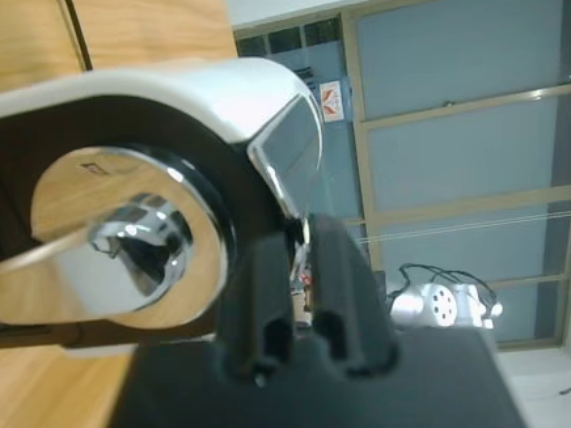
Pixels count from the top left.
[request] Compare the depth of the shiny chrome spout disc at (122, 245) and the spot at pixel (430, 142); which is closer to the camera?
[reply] the shiny chrome spout disc at (122, 245)
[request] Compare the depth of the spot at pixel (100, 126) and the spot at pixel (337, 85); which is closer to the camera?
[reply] the spot at pixel (100, 126)
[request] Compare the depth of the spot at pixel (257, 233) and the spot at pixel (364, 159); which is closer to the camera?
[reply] the spot at pixel (257, 233)
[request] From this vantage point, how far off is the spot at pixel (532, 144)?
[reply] ~241 centimeters
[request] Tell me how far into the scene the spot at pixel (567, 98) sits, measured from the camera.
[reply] ~229 centimeters
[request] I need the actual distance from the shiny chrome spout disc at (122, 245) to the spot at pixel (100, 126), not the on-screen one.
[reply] ~4 centimeters
